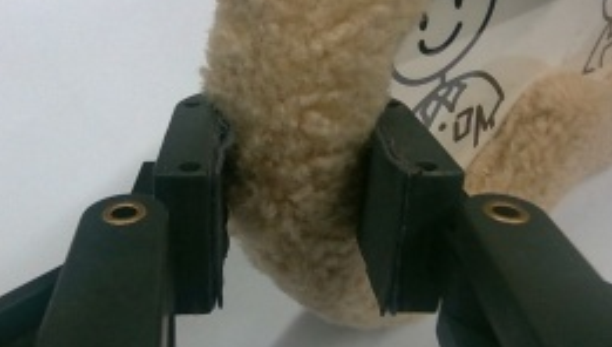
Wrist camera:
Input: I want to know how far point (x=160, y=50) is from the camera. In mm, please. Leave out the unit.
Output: 214
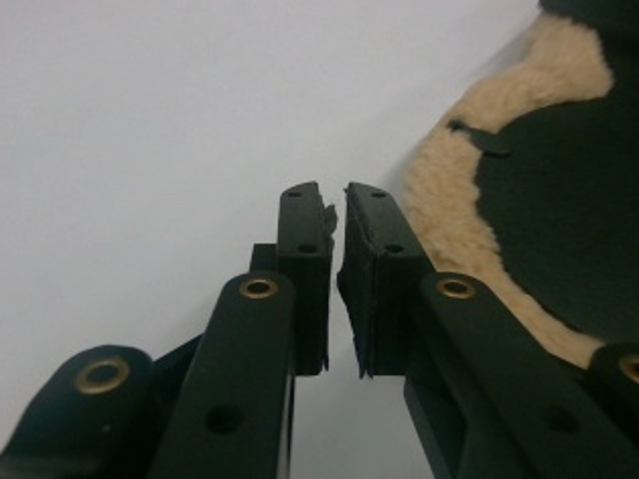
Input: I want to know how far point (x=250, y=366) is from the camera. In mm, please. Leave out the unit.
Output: 57
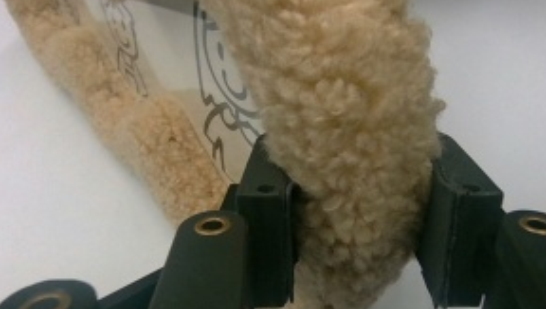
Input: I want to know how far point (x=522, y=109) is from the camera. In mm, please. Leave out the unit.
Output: 174
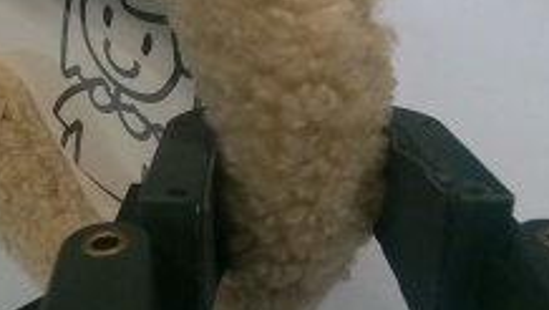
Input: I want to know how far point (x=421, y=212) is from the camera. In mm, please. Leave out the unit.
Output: 81
